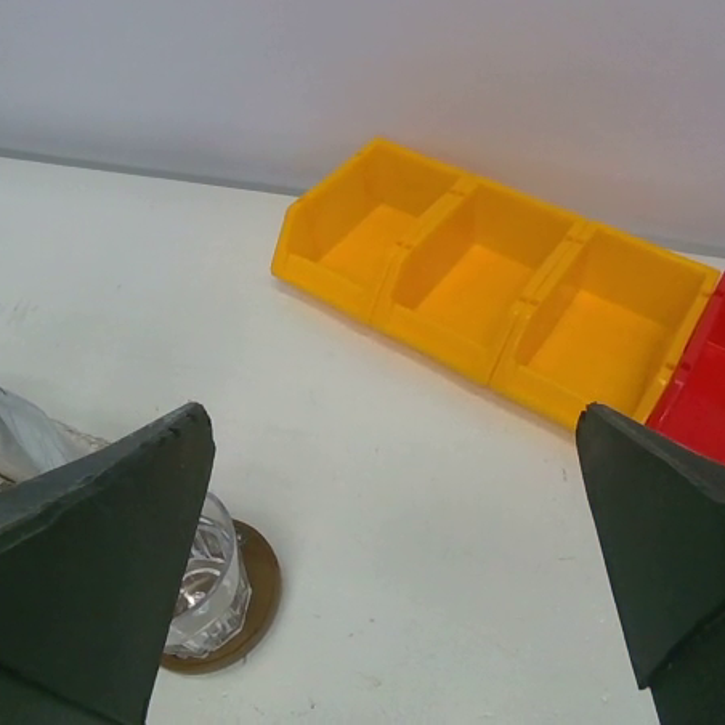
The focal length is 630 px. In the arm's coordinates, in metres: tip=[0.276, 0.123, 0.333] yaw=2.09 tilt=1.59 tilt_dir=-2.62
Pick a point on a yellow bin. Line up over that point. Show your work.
Yellow bin: pixel (432, 337)
Where the gripper would land: (413, 703)
Gap right in the image: about 0.018 m
Gap up in the image: about 0.272 m
Image right, in the arm's axes = (cos(yaw), sin(yaw)) = (cos(2.09), sin(2.09)) = (-0.496, 0.868)
Image up, in the arm's axes = (-sin(yaw), cos(yaw)) = (-0.868, -0.496)
Move = gap right * image right + gap up * image up = 0.018 * (-0.496, 0.868) + 0.272 * (-0.868, -0.496) = (-0.245, -0.119) m
New position = tip + move = (0.276, 0.123) + (-0.245, -0.119) = (0.031, 0.004) m
Distance to move = sqrt((-0.245)^2 + (-0.119)^2) = 0.272 m
Already lined up (within 0.02 m)? 0.272 >= 0.02, so no
